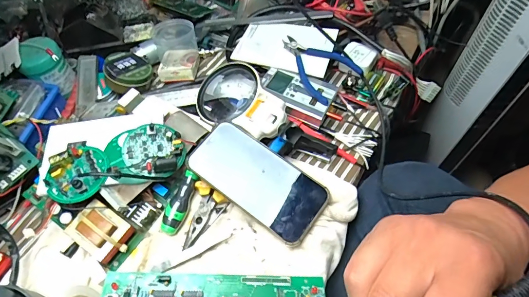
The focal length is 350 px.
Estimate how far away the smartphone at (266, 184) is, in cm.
41.5
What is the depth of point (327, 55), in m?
0.488
